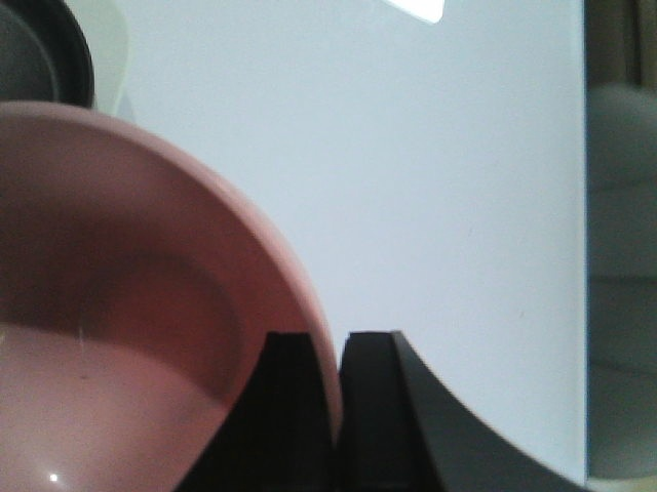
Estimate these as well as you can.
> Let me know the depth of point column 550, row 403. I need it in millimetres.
511 mm
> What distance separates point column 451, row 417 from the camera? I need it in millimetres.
78 mm
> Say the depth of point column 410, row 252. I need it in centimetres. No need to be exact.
46 cm
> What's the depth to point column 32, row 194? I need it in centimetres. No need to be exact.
13 cm
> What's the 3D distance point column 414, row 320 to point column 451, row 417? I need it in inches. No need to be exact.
15 in
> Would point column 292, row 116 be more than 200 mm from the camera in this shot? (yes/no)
yes
